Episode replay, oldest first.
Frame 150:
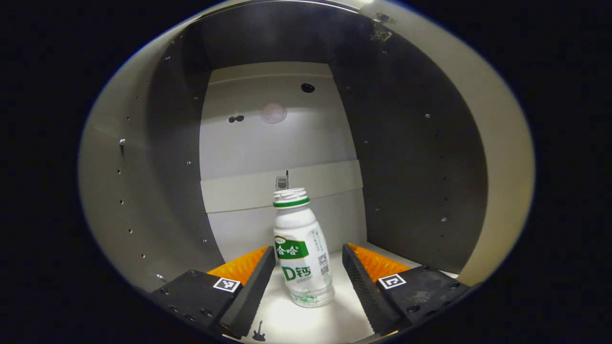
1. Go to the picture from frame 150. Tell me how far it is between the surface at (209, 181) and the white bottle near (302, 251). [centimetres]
Approximately 24.8 centimetres
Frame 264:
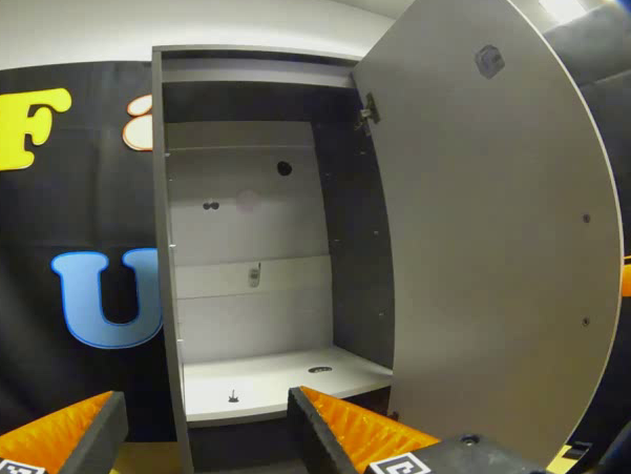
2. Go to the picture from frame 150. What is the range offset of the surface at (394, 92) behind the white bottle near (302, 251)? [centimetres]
Approximately 4.2 centimetres
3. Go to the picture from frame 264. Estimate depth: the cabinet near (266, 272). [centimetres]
Approximately 74.8 centimetres
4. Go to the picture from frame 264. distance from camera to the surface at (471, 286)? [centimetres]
Approximately 39.8 centimetres
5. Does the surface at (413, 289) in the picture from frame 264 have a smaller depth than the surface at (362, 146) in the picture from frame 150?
No
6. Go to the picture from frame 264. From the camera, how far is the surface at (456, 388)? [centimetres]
Approximately 40.1 centimetres
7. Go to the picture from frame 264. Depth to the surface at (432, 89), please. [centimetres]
Approximately 41.4 centimetres
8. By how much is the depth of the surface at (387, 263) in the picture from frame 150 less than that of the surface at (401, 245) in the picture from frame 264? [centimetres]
44.9 centimetres
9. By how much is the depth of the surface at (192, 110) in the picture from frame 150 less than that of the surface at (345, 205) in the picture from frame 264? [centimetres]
48.5 centimetres
